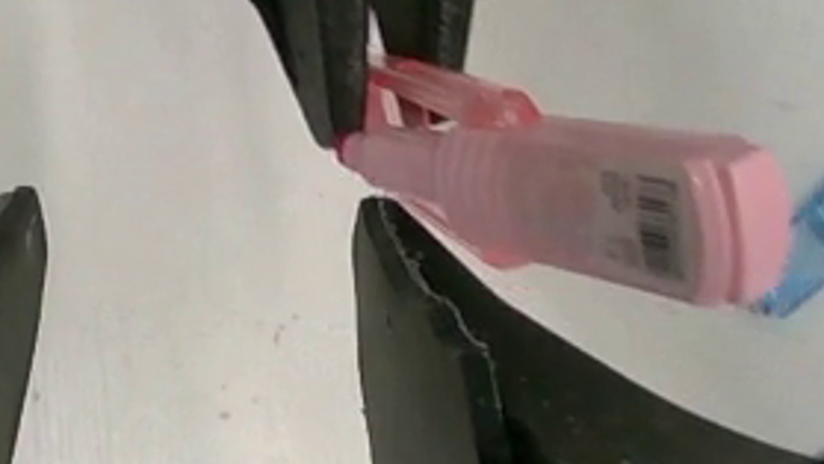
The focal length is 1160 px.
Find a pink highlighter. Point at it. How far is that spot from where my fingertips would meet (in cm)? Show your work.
Where the fingertips would meet: at (196, 220), depth ≈ 14.9 cm
Pink highlighter: at (668, 214), depth ≈ 13.9 cm
Forward = object depth - fingertip depth = 13.9 - 14.9 = -1.0 cm
Right of the fingertips ≈ 5.7 cm
Down from the fingertips ≈ -0.2 cm
Total distance = √(forward² + right² + down²) = √((-1.0)² + 5.7² + (-0.2)²) = 5.8 cm
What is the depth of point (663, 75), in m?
0.429
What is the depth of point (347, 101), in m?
0.204
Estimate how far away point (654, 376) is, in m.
0.394
